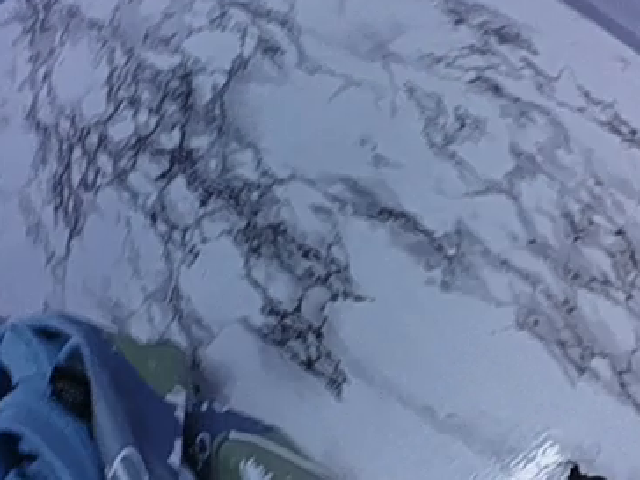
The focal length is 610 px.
Roughly how far is point (605,394) from point (512,428) in the actual scene?
5.3 cm
In terms of distance to the camera, which is greater: point (2,150) or point (459,385)?
point (2,150)
Need depth of point (290,461) from the camera.
26.4 cm
Tell which is farther away: point (290,220) or point (512,428).
point (290,220)
Which of point (605,394) and point (34,11) is at the greater distance from the camera?
point (34,11)
How long would a straight line from point (290,220) to point (290,461) be?
14.9 cm
